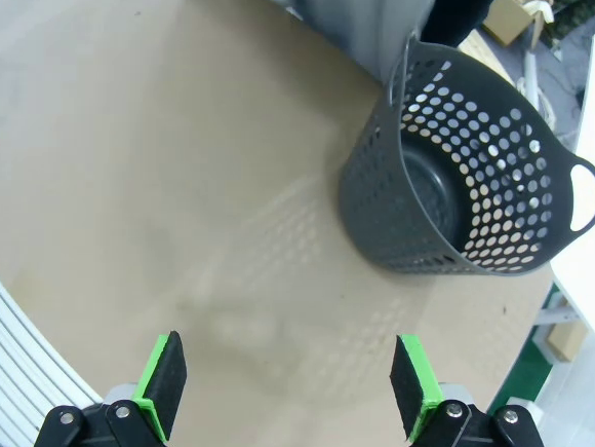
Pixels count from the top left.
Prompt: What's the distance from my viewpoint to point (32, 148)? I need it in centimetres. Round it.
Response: Approximately 40 cm.

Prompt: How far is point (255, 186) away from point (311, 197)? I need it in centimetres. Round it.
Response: Approximately 7 cm.

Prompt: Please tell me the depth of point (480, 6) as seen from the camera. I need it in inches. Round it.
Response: Approximately 15 in.

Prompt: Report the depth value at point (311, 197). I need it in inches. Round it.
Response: Approximately 19 in.

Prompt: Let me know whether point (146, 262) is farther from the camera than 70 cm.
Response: No.

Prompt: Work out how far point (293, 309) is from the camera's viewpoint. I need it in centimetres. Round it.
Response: Approximately 44 cm.

